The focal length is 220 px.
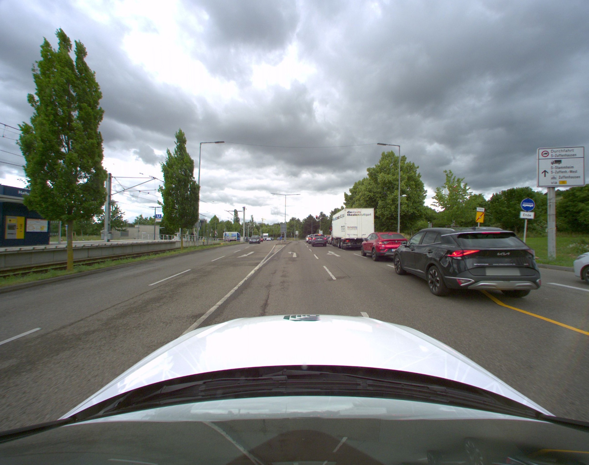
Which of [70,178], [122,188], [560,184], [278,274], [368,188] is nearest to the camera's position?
[278,274]

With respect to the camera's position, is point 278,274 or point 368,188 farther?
point 368,188

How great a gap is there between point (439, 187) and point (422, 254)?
14.8 m

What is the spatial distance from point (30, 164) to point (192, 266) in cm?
693

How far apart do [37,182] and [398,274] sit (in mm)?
14049

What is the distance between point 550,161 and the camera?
987cm

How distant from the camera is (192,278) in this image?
7697 millimetres

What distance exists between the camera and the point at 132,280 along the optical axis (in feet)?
24.4

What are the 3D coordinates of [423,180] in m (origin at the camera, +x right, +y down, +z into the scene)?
(16.46, -6.66, 29.07)

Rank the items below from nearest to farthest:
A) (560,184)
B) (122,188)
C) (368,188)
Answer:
(560,184)
(122,188)
(368,188)

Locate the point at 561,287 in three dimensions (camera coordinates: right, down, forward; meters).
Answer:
(6.77, 1.43, 5.67)

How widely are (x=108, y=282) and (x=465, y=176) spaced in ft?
70.6

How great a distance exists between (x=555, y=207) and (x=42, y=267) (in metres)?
79.9

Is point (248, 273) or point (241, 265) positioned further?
point (241, 265)

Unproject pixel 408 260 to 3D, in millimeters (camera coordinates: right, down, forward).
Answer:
(3483, 916, 6972)

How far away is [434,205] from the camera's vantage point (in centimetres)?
1755

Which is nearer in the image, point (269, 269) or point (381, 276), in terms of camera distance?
point (381, 276)

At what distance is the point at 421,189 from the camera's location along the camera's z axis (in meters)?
29.9

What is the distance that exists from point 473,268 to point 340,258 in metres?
8.77

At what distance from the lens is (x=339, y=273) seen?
27.0 ft

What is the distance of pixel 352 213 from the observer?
755 inches

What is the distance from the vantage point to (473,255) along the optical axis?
4535 mm

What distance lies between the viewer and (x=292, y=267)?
9.81m
